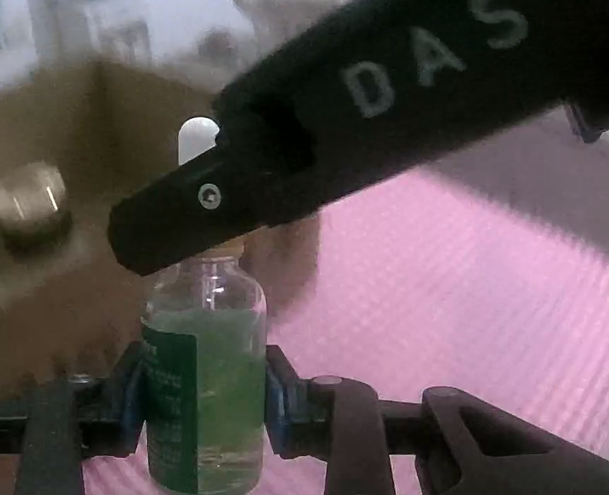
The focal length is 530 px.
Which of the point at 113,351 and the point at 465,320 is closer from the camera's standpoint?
the point at 113,351

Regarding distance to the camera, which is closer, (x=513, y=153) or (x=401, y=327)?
(x=401, y=327)

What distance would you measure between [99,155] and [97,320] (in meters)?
0.24

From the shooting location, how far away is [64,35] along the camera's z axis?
162.0 centimetres

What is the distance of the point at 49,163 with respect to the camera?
0.38 meters

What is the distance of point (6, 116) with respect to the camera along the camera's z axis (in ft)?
1.10

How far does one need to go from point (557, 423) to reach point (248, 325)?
0.21 meters

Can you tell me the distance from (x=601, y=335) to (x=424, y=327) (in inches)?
4.65

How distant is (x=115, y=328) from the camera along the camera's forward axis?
225 mm

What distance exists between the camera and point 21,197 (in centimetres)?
32.2

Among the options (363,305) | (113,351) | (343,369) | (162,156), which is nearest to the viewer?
(113,351)

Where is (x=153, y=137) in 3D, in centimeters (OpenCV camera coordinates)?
(-10.5, -7.8, 35.8)

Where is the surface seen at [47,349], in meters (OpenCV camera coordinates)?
(-0.104, 0.043, 0.198)

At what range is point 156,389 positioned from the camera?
10.9 centimetres

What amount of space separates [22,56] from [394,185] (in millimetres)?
1684

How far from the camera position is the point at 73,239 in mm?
355

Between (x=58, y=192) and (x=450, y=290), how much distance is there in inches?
10.64

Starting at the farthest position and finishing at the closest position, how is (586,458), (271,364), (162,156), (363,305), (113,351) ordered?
(162,156) > (363,305) > (113,351) > (271,364) > (586,458)

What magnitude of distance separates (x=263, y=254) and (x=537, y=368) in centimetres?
16.9

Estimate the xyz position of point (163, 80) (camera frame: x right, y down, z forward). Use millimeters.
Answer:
(-87, -106, 318)

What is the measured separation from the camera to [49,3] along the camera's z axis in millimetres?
1569

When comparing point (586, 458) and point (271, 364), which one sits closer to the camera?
point (586, 458)

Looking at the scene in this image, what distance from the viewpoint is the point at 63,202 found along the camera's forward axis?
0.35 metres
